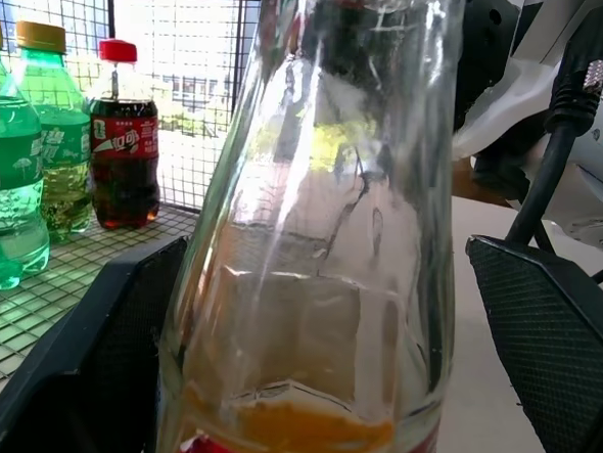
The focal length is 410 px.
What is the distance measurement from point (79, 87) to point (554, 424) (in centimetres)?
38.0

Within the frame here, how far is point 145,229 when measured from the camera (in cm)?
36.6

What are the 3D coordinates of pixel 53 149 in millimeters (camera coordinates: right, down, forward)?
(-178, -55, 285)

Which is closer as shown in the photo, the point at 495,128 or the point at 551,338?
the point at 551,338

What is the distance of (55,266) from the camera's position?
28.4 cm

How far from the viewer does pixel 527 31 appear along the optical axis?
0.431ft

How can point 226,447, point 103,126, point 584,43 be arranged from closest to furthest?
point 226,447, point 584,43, point 103,126

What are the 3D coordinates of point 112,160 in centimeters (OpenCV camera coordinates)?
(-15.6, -5.5, 33.3)

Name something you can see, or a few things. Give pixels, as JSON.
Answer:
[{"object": "bottle", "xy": [314, 179]}]

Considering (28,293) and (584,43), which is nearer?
(584,43)

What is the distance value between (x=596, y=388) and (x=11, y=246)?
290 millimetres

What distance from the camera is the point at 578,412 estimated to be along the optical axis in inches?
2.42

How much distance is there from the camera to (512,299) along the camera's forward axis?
3.15 inches

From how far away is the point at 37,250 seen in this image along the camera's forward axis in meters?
0.261

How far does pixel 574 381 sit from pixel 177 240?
74 mm

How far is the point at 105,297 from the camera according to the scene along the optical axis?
6.4cm

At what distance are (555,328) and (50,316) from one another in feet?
0.831

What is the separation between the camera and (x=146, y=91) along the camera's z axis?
13.50 inches
